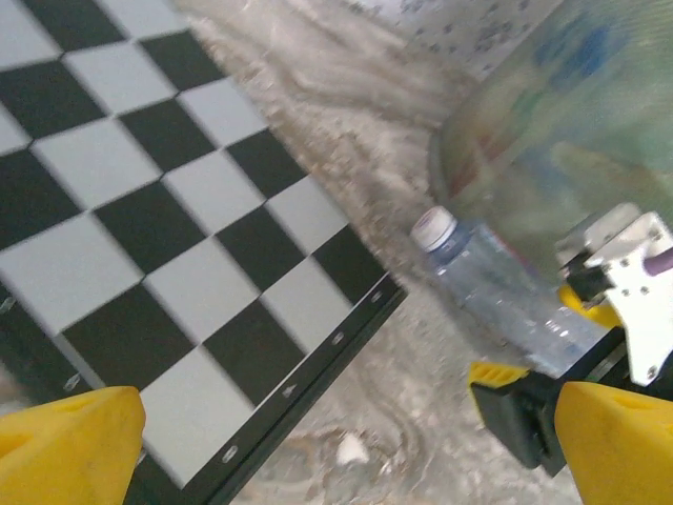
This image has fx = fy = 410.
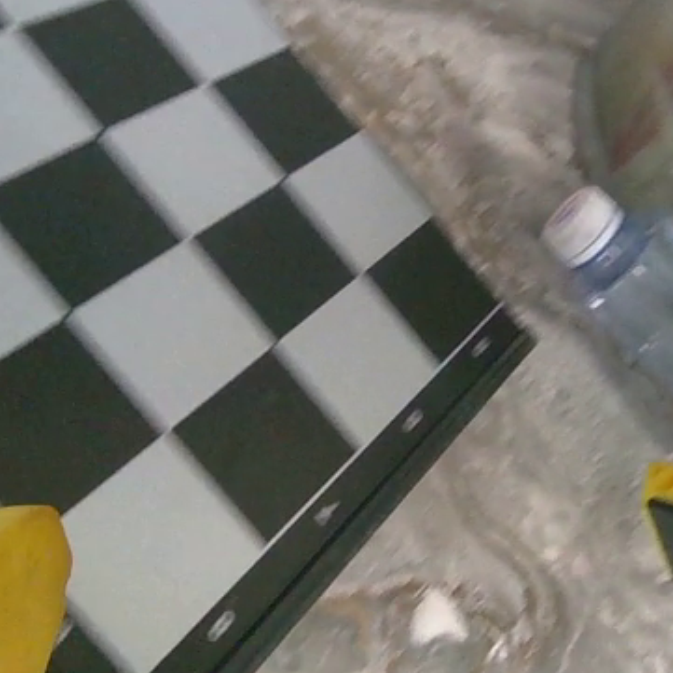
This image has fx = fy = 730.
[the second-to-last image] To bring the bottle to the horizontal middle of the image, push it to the left.
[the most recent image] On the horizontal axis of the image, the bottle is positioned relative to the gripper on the right.
